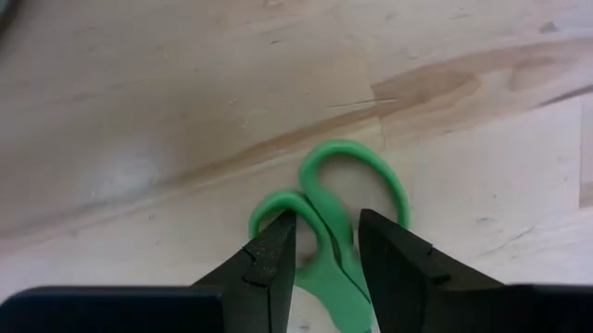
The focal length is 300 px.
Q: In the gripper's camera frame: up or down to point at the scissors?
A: down
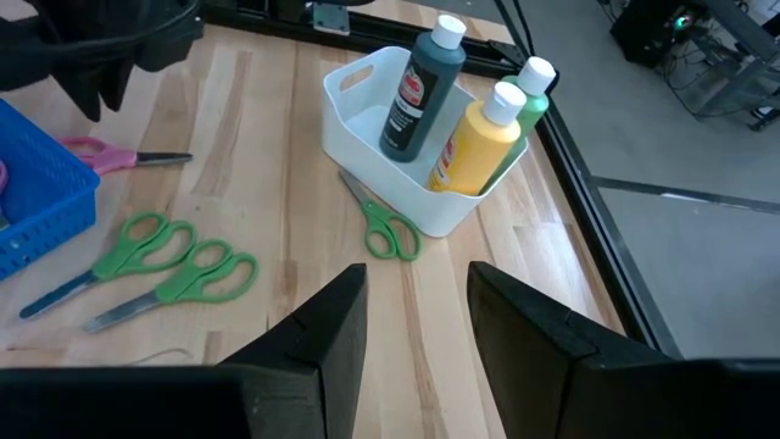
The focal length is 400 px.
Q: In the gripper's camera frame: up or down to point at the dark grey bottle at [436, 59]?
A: up
